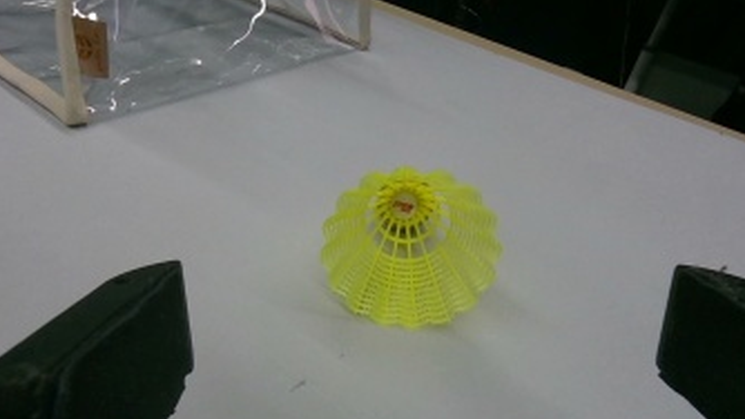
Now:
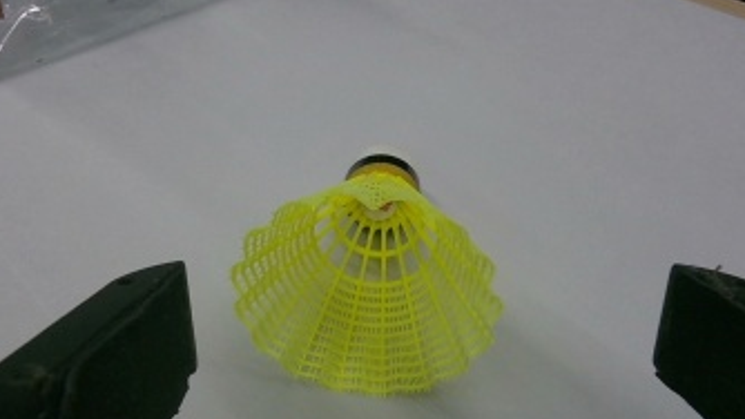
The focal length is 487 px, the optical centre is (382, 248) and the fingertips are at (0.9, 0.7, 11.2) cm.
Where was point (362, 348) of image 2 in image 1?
[399, 300]
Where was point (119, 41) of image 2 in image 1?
[188, 100]
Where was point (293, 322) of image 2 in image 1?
[351, 275]
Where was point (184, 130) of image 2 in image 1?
[245, 160]
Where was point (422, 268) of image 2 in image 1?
[439, 246]
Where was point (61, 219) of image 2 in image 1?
[159, 214]
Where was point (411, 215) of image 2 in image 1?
[429, 212]
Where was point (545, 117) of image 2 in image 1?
[518, 162]
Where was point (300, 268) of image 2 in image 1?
[356, 240]
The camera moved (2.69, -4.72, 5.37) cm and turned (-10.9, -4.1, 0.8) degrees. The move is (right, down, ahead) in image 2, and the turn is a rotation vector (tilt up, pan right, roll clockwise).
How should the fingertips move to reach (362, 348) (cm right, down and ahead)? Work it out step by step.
In image 1: (399, 300)
Lens distortion: small
Without the rotation = (399, 300) rotated by (10.9, 4.1, -0.8) degrees = (434, 207)
Disparity in y = 207 - 348 = -141 px
Pixels from centre = 207 - 248 = -41 px
Depth = (focal length * move down - pixels from centre * move ahead) / disparity = (487 * (-4.72) - (-41) * 5.37) / (-141) = (-2298.64 - (-220.17)) / (-141) = -2078.47 / (-141) = 14.7 cm
Right of the camera = (x - centre x) * depth / focal length = (362 - 382) * 14.7 / 487 = -0.6 cm
Down from the camera = (y - centre y) * depth / focal length = (348 - 248) * 14.7 / 487 = 3.0 cm
From the fingertips = (right, down, depth) - fingertips = (-0.6, 3.0, 14.7) - (0.9, 0.7, 11.2) = (-1.5, 2.3, 3.5) cm
Between the fingers? no
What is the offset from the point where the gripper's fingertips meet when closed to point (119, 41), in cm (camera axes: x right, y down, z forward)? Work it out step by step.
In image 1: (188, 100)
Lens distortion: small
Without the rotation = (188, 100) rotated by (10.9, 4.1, -0.8) degrees = (211, 0)
Disparity in x = 211 - 119 = 92 px
Pixels from centre = 211 - 382 = -171 px
Depth = (focal length * move right - pixels from centre * move ahead) / disparity = (487 * 2.69 - (-171) * 5.37) / 92 = (1310.03 - (-918.27)) / 92 = 2228.3 / 92 = 24.2 cm
Right of the camera ~ -13.2 cm
Down from the camera ~ -10.4 cm
From the fingertips = (right, down, depth) - fingertips = (-13.2, -10.4, 24.2) - (0.9, 0.7, 11.2) = (-14.1, -11.1, 13.0) cm
Between the fingers? no
